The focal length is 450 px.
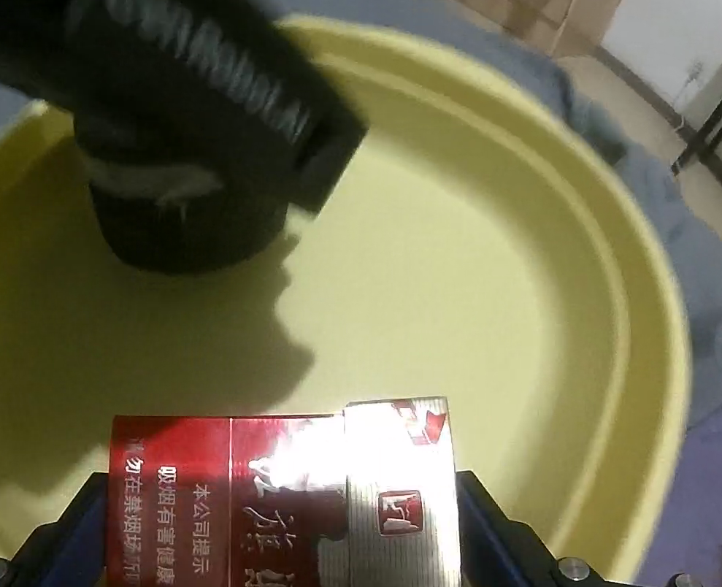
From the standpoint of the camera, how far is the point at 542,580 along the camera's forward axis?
0.230ft

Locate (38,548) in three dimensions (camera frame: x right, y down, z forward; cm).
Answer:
(-6.5, 5.2, 6.5)

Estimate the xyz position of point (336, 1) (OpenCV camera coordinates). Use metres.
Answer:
(-0.011, -0.332, 0.437)

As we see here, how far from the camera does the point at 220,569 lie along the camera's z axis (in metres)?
0.087

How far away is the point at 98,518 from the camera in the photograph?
0.283ft

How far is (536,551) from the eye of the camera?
80 mm

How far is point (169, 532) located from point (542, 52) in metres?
2.025

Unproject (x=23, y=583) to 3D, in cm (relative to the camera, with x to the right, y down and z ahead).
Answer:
(-6.0, 5.3, 5.3)

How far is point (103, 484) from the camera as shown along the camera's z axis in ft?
0.306

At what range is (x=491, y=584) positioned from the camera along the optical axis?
0.082 metres

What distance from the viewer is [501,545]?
0.083 metres

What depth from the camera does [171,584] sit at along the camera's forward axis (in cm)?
8.4

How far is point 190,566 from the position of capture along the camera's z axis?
3.41 inches
